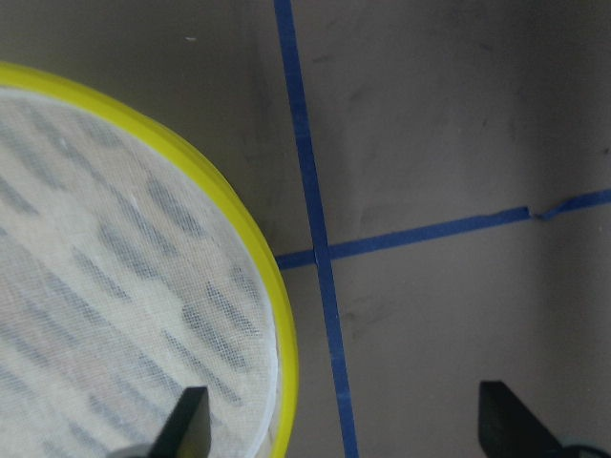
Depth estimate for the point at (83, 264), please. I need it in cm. 19.1 centimeters
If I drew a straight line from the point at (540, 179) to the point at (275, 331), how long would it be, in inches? 9.0 inches
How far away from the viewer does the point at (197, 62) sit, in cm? 25.6 centimeters
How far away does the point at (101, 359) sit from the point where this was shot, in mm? 203 millimeters
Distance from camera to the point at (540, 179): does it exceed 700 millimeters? no
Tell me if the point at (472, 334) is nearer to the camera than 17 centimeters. no
